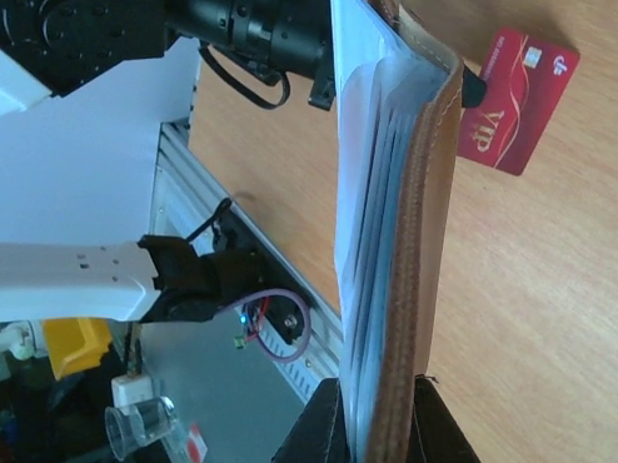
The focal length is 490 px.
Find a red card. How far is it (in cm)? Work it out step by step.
Pixel: (527, 71)
Edge pixels: (488, 165), (540, 41)
Size in pixels = √((540 - 488)² + (165 - 41)²) = 134 px
Actual size ≈ 8.2 cm
Distance from the camera = focal length · actual size / size in pixels = 490 · 8.2 / 134 = 30.0 cm
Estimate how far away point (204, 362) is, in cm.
75.1
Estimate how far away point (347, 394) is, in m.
0.075
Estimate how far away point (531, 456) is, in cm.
36.1
